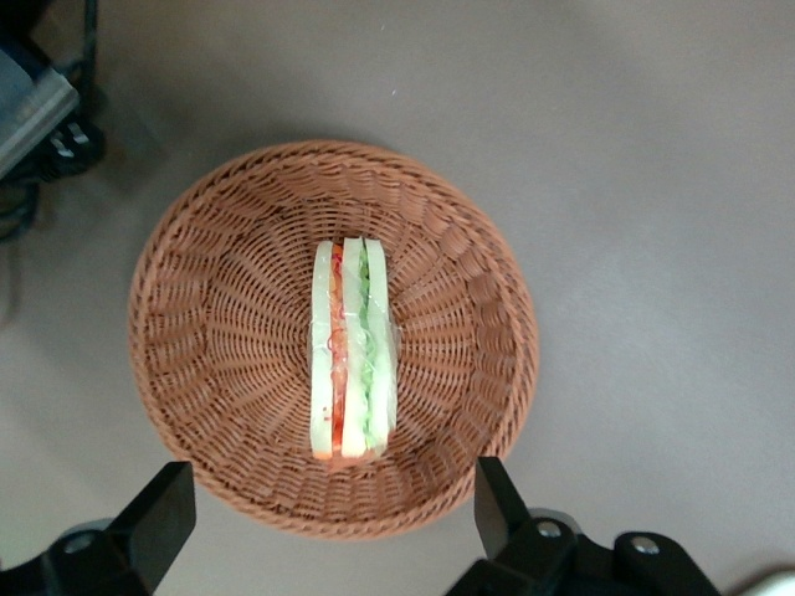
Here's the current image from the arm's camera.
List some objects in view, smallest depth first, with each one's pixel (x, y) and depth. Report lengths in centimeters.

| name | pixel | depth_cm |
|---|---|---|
| packaged sandwich | [353, 345] | 29.4 |
| brown wicker basket | [219, 311] | 37.6 |

